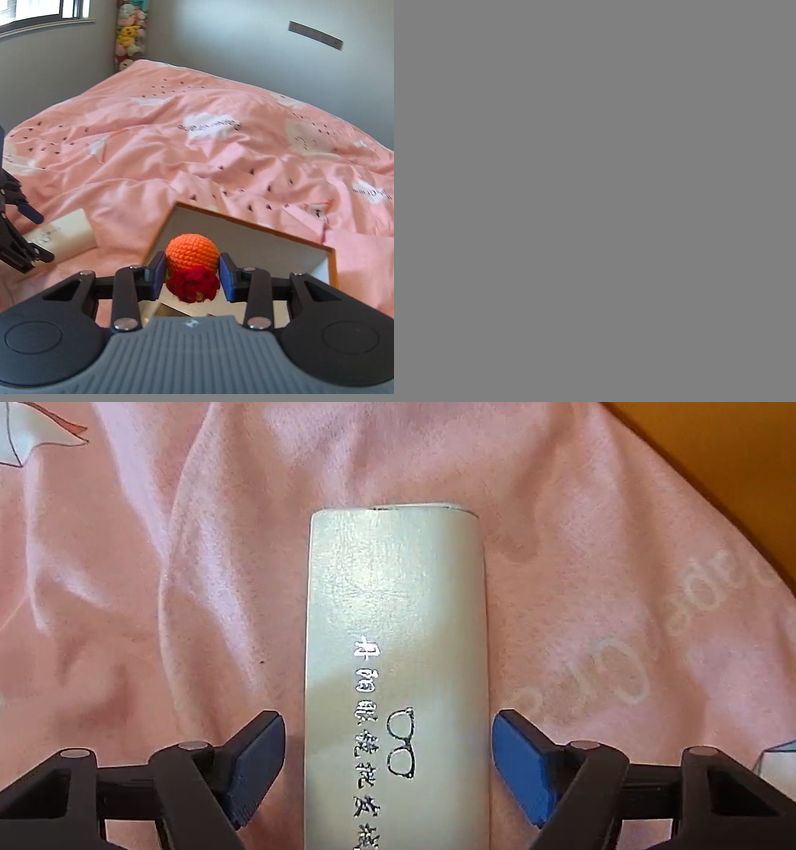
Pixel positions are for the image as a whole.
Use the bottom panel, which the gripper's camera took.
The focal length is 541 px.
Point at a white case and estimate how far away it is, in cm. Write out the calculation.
Pixel: (395, 661)
Opposite edges: (305, 686), (488, 688)
Size in the image = √((488 − 305)² + (688 − 686)²) = 183 px
True size ≈ 5.8 cm
Depth = focal length × true size / size in the image = 541 × 5.8 / 183 = 17.1 cm
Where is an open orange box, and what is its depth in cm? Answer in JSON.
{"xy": [750, 414], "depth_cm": 15.8}
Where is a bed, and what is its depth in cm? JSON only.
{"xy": [112, 414], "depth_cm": 22.8}
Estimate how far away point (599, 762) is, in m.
0.09
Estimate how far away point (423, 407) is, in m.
0.20
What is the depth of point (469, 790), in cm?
15.8
